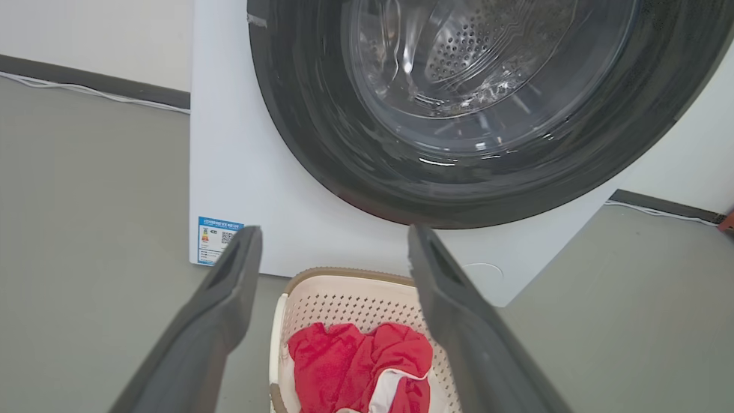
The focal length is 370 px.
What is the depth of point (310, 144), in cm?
44.2
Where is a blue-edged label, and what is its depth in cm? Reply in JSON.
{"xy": [217, 229], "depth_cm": 56.2}
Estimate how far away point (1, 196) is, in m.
0.626
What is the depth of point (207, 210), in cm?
53.9
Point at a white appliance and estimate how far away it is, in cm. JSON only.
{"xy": [480, 145], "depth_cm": 47.1}
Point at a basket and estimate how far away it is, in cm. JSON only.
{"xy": [367, 299], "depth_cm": 55.5}
